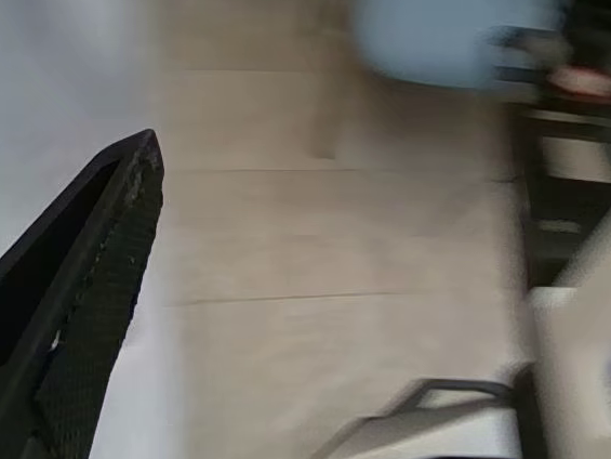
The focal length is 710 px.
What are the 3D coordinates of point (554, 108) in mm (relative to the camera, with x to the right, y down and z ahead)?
(233, -113, 629)

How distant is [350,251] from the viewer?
1547mm

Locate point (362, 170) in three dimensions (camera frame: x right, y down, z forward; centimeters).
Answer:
(14.4, -14.5, 169.1)

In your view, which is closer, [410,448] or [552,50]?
[552,50]

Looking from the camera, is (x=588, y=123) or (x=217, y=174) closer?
(x=588, y=123)

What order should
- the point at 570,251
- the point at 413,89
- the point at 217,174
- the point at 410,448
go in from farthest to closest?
the point at 413,89 > the point at 217,174 > the point at 410,448 > the point at 570,251

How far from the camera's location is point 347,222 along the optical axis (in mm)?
1592

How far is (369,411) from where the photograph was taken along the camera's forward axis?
134.7 cm

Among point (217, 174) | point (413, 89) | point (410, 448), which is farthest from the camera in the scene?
point (413, 89)

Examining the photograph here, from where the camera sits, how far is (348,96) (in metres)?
1.824

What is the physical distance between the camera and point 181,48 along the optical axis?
5.928ft

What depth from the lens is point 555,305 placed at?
0.500m

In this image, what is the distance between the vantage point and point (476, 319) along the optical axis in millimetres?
1512

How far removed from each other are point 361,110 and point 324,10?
0.388m

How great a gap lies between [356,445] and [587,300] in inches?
26.61

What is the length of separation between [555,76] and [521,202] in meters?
0.135

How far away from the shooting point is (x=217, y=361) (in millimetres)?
1346

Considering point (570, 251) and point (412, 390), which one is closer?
point (570, 251)

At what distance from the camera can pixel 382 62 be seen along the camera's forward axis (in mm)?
1350

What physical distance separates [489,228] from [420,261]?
21.8 centimetres

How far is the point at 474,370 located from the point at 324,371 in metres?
0.315

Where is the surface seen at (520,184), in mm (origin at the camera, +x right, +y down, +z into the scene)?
(185, -39, 583)

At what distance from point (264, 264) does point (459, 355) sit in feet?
1.464
